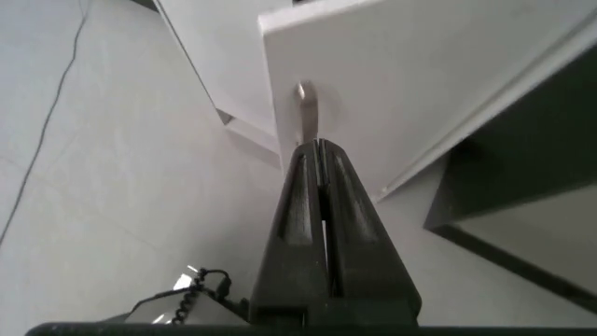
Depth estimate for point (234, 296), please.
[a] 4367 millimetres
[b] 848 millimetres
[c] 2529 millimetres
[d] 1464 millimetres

b

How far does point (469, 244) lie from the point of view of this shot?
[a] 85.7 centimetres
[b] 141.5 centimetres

a

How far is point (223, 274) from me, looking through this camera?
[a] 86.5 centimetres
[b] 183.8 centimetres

a

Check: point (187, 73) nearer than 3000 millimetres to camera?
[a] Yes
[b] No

a

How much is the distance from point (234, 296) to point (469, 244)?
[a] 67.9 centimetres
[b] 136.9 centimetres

a

